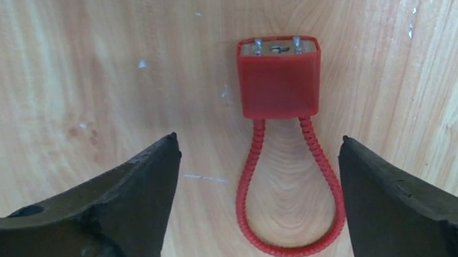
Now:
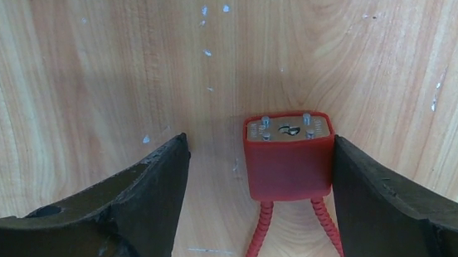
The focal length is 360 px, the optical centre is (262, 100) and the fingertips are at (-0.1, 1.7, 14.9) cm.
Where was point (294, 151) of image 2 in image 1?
[285, 67]
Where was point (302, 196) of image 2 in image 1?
[292, 115]
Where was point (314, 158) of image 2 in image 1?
[302, 75]
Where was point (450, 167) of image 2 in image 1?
[430, 98]
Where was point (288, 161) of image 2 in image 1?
[279, 77]
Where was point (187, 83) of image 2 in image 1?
[177, 8]
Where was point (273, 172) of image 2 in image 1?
[265, 88]
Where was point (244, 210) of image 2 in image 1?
[234, 138]
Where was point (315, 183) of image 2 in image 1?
[304, 102]
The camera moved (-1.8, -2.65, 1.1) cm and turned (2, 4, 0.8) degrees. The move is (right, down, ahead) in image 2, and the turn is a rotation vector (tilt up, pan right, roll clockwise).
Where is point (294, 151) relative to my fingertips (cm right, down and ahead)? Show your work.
Same point in image 1: (285, 67)
Lens distortion: small
Corrected for the turn = (285, 67) rotated by (-2, -4, -0.8) degrees = (259, 80)
Parallax in y = 80 - 151 = -71 px
Pixels from centre = 80 - 100 = -20 px
Depth = (focal length × move down - pixels from centre × move ahead) / parallax = (360 × (-2.65) - (-20) × 1.1) / (-71) = (-954 - (-22)) / (-71) = -932 / (-71) = 13.1 cm
Right of the camera = (x - centre x) × depth / focal length = (294 - 262) × 13.1 / 360 = 1.2 cm
Down from the camera = (y - centre y) × depth / focal length = (151 - 100) × 13.1 / 360 = 1.9 cm
From the fingertips = (right, down, depth) - fingertips = (1.2, 1.9, 13.1) - (-0.1, 1.7, 14.9) = (1.3, 0.2, -1.8) cm
Between the fingers? maybe
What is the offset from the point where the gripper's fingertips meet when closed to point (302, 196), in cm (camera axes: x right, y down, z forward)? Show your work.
Same point in image 1: (292, 115)
Lens distortion: small
Corrected for the turn = (292, 115) rotated by (-2, -4, -0.8) degrees = (267, 127)
Parallax in y = 127 - 196 = -69 px
Pixels from centre = 127 - 100 = 27 px
Depth = (focal length × move down - pixels from centre × move ahead) / parallax = (360 × (-2.65) - 27 × 1.1) / (-69) = (-954 - 29.7) / (-69) = -983.7 / (-69) = 14.3 cm
Right of the camera = (x - centre x) × depth / focal length = (302 - 262) × 14.3 / 360 = 1.6 cm
Down from the camera = (y - centre y) × depth / focal length = (196 - 100) × 14.3 / 360 = 3.8 cm
From the fingertips = (right, down, depth) - fingertips = (1.6, 3.8, 14.3) - (-0.1, 1.7, 14.9) = (1.7, 2.1, -0.6) cm
Between the fingers? yes
